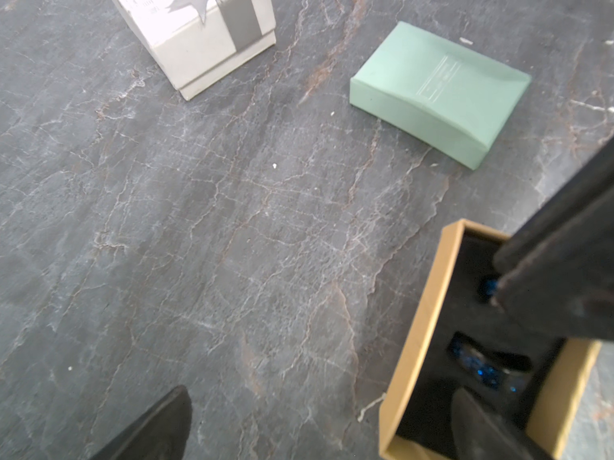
> Under 3.6 inches from my fingertips to the box at (197, 47)?
A) No
B) Yes
A
